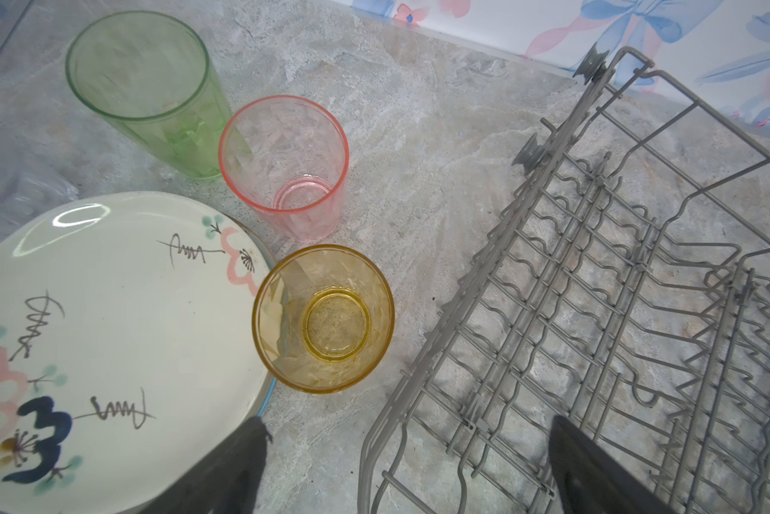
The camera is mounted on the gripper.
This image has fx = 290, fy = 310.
From the viewpoint of someone looking back toward the camera, is the pink tumbler at x=300, y=168 right of the green tumbler at x=159, y=60?
no

The cream floral plate at x=133, y=373 would end up on which side, left or right, if the picture were turned through 180°?
right

If the camera pans right, does the cream floral plate at x=133, y=373 leave the frame earlier or later than whatever is at the centre right now?
earlier

If you scanned the image starting at its left edge, which would you reach last, the pink tumbler at x=300, y=168 or the green tumbler at x=159, y=60?
the pink tumbler

With y measured downward from the top of the image, whose center has the lower y number, the green tumbler at x=159, y=60 or the pink tumbler at x=300, y=168?
the green tumbler

